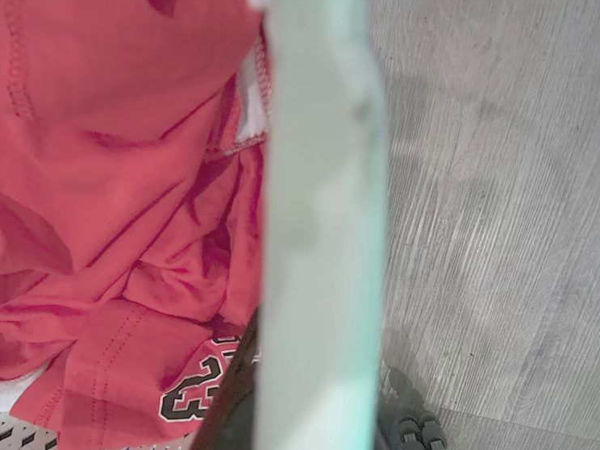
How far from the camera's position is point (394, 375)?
43.2cm

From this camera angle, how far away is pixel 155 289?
14.9 centimetres

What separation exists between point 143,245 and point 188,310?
0.03 meters

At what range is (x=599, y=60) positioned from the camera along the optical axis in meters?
0.38

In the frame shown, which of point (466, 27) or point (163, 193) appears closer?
point (163, 193)

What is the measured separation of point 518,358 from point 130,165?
455 millimetres

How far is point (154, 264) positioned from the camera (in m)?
0.14

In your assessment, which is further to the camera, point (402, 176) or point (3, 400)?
point (402, 176)

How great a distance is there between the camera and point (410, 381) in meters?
0.43

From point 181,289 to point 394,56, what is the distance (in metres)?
0.34

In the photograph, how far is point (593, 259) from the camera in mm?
409

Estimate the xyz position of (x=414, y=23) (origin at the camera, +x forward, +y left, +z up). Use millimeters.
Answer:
(391, -109, 191)

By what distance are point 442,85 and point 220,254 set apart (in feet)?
1.08

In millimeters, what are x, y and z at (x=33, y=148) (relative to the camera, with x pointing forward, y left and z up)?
(111, 76, 22)

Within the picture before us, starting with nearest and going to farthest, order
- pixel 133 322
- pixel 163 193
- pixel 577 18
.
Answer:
pixel 163 193 < pixel 133 322 < pixel 577 18

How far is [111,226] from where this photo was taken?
12.6 centimetres

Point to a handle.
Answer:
(317, 161)

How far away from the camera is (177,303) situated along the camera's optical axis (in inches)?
5.87
